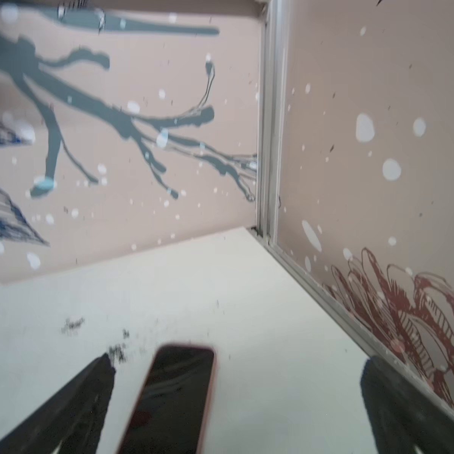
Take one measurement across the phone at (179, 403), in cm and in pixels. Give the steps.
Actual size ≈ 7.3 cm
Edges: (139, 396), (207, 409)
Apparent size = √((207 − 139)² + (409 − 396)²) = 69 px
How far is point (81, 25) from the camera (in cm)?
36.3
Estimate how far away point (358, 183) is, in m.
0.35
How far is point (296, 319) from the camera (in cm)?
36.2
